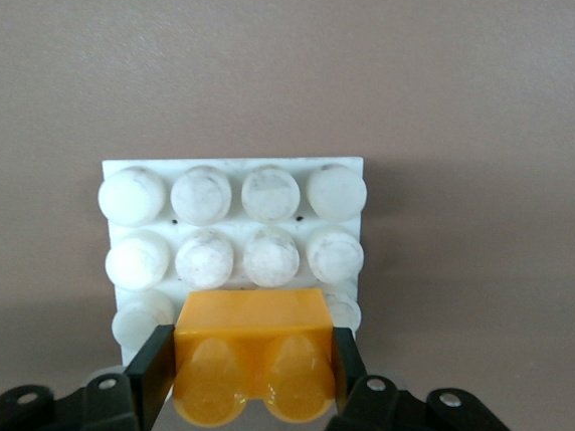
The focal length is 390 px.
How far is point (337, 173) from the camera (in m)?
0.18
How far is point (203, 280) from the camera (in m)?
0.18
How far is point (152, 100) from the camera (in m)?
0.19
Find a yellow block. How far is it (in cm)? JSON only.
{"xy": [252, 349], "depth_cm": 15.4}
